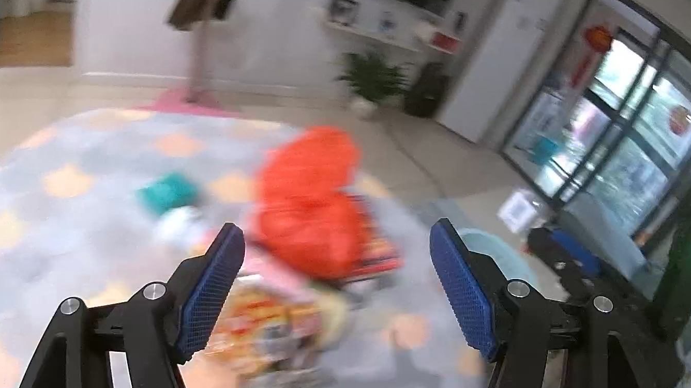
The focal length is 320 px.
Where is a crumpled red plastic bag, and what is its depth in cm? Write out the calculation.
Position in the image: (307, 201)
Opposite edges: (258, 203), (357, 203)
Size in the image = 357 - 258 = 99 px
Actual size ≈ 8.0 cm
Distance = focal length · actual size / size in the image = 320 · 8.0 / 99 = 25.9 cm
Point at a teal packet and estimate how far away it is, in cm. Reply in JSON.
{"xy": [167, 191], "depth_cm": 26.7}
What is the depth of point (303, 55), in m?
2.02
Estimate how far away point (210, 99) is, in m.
1.75
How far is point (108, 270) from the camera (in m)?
0.20
